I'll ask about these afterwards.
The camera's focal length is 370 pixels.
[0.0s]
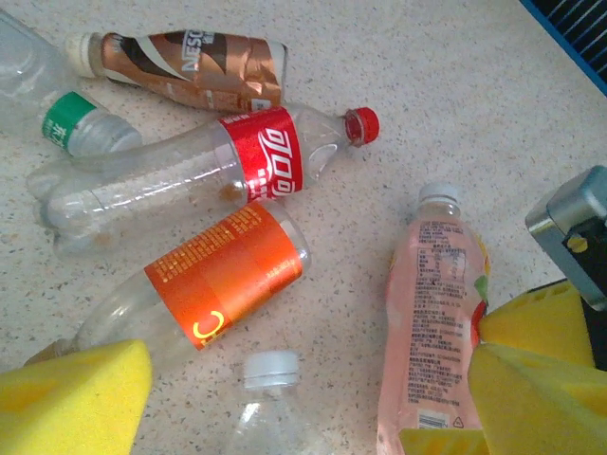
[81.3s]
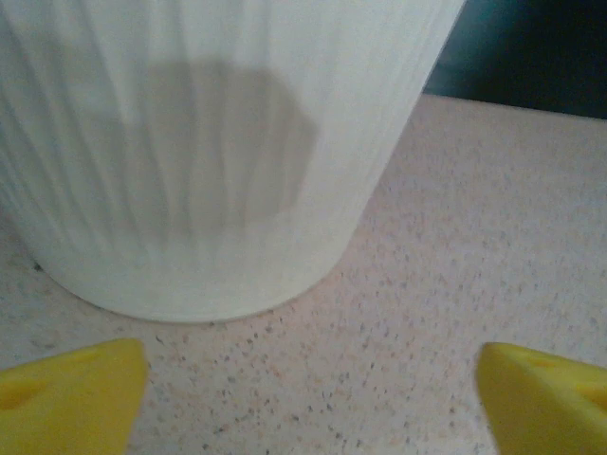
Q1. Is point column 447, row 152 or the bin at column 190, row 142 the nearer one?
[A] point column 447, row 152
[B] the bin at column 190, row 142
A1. B

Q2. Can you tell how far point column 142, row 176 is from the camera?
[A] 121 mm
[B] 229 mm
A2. A

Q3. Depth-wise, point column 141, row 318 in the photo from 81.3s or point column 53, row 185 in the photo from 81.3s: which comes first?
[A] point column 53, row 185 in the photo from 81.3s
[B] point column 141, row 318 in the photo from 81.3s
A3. A

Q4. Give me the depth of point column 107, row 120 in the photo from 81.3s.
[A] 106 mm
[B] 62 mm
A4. A

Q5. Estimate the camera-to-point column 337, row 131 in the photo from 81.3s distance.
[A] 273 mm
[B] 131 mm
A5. B

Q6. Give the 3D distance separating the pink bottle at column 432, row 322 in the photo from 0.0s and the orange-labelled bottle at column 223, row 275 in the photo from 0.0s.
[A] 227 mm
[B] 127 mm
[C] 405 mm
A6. B

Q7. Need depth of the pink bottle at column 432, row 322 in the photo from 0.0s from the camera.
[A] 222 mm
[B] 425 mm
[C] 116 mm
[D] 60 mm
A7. A

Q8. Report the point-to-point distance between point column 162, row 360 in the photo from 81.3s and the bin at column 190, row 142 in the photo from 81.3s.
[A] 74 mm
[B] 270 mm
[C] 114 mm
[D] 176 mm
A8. C

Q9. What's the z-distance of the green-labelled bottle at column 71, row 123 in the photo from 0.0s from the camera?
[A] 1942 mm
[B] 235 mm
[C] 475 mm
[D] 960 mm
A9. B

